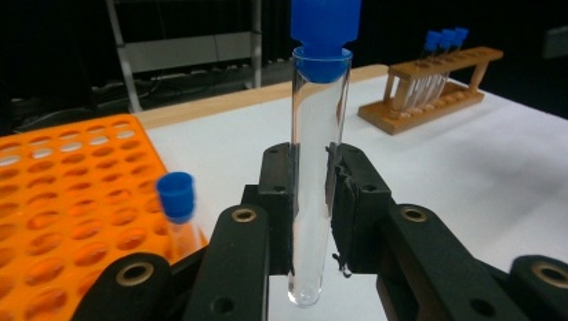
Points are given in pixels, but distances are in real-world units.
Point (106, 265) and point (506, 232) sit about 33 cm from each other.
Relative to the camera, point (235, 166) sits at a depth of 33 cm.
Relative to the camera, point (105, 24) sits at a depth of 152 cm.
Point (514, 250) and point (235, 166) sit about 27 cm from each other.
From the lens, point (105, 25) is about 153 cm away.
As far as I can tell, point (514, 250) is 26 cm from the camera.
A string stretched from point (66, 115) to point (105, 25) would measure 53 cm.
